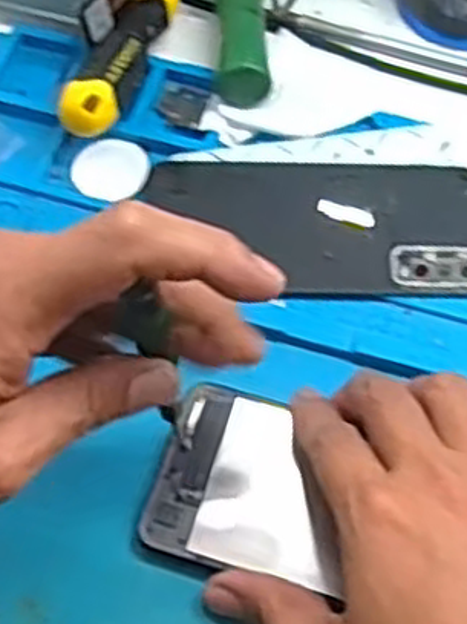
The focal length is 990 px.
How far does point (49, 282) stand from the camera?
287 mm

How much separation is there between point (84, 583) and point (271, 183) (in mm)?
198

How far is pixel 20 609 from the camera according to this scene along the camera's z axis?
1.302 ft

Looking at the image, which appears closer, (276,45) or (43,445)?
(43,445)

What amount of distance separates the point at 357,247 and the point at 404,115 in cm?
8.7

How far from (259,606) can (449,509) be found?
0.086 m

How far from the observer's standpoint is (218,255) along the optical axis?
292 mm

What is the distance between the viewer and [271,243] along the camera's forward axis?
1.481 ft

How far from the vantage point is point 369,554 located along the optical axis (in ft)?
1.051

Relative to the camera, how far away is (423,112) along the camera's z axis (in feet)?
1.630

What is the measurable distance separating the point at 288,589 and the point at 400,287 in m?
0.149

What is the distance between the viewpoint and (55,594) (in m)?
0.400

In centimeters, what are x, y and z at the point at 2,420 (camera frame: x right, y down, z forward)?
(-7.0, 3.3, 30.3)

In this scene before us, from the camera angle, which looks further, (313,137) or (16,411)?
(313,137)

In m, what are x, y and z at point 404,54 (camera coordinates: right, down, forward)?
(0.093, -0.139, 0.524)

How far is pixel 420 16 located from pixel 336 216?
0.148 metres

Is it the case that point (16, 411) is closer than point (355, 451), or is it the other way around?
point (16, 411)

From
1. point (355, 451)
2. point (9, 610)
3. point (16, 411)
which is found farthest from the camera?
point (9, 610)

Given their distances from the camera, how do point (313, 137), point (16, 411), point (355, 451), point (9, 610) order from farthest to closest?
point (313, 137) > point (9, 610) > point (355, 451) > point (16, 411)

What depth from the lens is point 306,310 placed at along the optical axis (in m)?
0.440

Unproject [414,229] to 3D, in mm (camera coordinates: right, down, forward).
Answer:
(85, -39, 459)

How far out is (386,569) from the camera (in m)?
0.316

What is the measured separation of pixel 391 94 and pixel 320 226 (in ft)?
0.315
